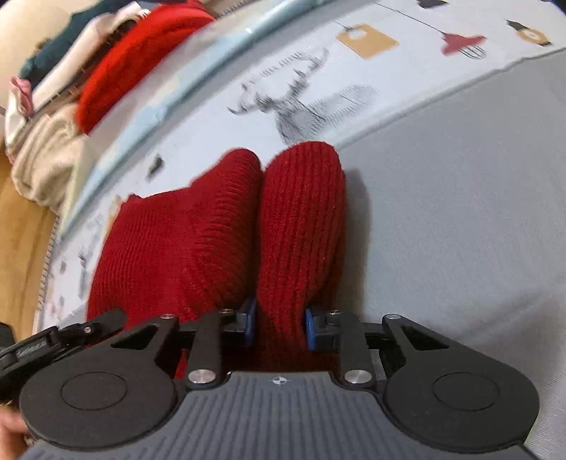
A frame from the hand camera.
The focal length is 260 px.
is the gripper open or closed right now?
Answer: open, the fingers are apart
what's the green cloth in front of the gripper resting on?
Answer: it's red, not green, and it's on a printed sheet
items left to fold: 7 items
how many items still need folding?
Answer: 7 items
Estimate the distance from the camera to the surface at x=159, y=187.
Answer: roughly 0.433 m
What depth does the camera see the surface at x=424, y=271 at?
Answer: roughly 0.165 m
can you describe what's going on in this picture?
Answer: a black two-fingered gripper is right up against a bunched piece of cloth lying on a sheet with white and grey areas and small printed pictures. more fabric in several colours is piled up in the top left corner.
